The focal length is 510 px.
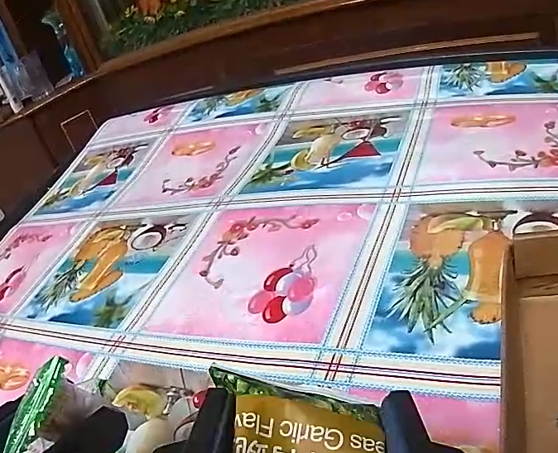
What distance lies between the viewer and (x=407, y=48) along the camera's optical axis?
1163 mm

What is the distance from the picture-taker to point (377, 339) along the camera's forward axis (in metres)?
0.244

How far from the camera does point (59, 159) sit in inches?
59.48

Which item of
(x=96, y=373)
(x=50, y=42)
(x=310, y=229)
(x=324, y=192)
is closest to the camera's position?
(x=96, y=373)

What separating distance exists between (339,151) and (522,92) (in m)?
0.183

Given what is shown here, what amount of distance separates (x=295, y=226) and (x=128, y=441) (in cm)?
18.1

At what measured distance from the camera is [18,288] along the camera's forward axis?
0.419 m

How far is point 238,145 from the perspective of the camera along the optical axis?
50.4cm

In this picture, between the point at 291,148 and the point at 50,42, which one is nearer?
the point at 291,148

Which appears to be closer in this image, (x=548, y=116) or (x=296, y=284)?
(x=296, y=284)

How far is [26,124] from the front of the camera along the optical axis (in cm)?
143.1

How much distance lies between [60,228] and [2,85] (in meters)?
1.329

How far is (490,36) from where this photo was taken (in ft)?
3.543

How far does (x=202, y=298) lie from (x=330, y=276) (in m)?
0.084

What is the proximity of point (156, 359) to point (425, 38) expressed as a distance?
1088 millimetres

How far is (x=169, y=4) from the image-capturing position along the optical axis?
1.312 meters

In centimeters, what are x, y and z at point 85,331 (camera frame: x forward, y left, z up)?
(32.9, 13.5, -7.1)

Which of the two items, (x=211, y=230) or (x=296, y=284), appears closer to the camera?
(x=296, y=284)

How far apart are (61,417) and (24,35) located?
5.341ft

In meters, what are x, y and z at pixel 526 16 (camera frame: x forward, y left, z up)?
(1.020, -0.568, 0.508)

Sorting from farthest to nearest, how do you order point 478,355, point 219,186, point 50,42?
point 50,42
point 219,186
point 478,355

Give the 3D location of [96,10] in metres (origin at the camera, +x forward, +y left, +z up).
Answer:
(1.400, 0.564, 0.675)

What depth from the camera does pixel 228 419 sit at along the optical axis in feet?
0.338
